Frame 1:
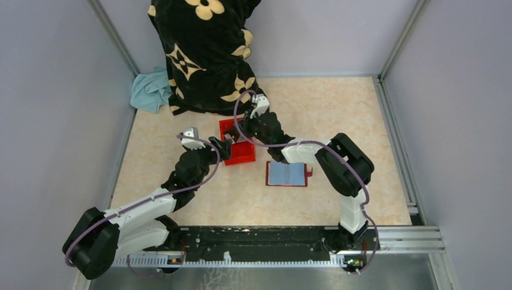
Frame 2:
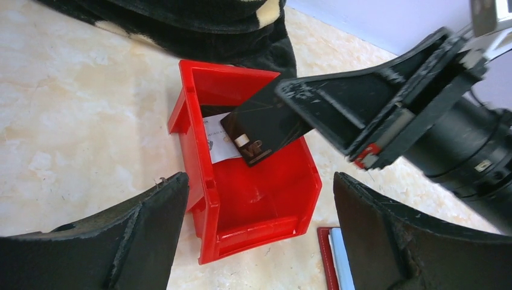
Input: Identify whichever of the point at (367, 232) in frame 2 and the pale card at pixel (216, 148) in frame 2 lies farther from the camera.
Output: The pale card at pixel (216, 148) in frame 2 is the farther one.
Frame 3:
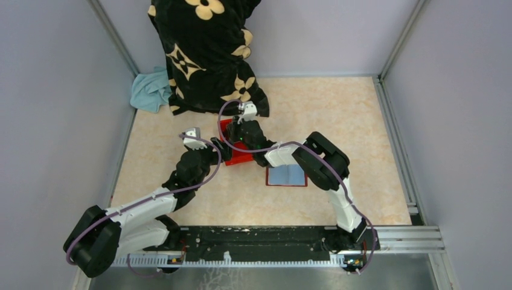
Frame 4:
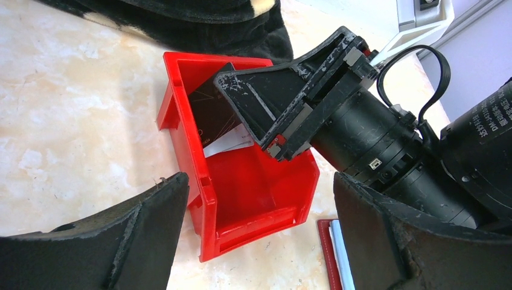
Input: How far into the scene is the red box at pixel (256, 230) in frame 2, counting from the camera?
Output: Roughly 24.2 centimeters.
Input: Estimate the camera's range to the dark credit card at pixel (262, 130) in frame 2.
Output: Its depth is about 23.1 centimeters.
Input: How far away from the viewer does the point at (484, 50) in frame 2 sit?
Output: 14.0 centimeters or so.
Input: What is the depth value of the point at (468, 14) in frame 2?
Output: Depth: 66.5 centimeters.
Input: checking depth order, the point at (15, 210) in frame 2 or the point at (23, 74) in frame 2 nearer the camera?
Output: Pretty sure it's the point at (15, 210) in frame 2.
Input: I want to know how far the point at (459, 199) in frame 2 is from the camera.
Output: 18.4 centimeters from the camera.
